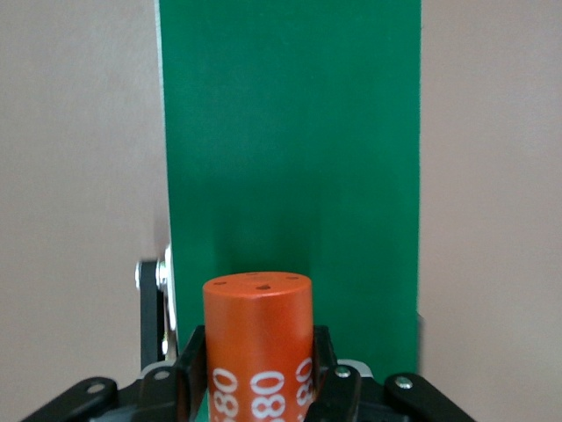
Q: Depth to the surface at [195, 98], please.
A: Maybe 18.1cm.
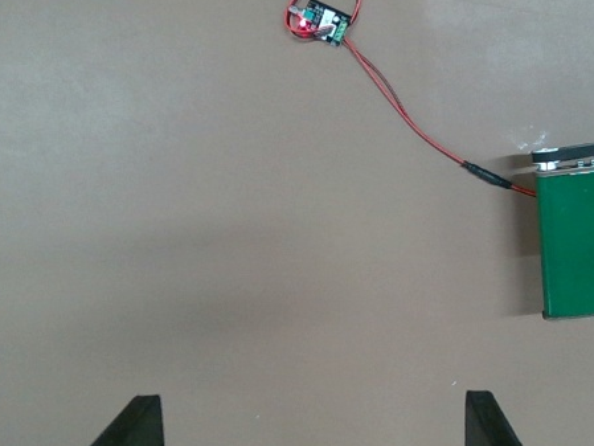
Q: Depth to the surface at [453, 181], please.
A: Maybe 56.6cm.
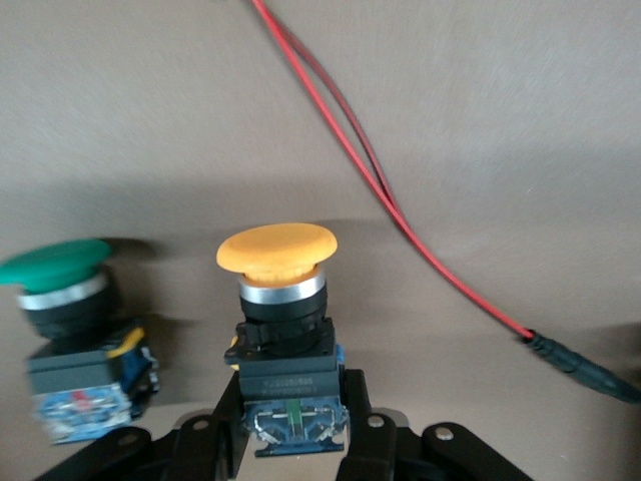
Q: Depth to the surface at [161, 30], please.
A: Maybe 14.5cm.
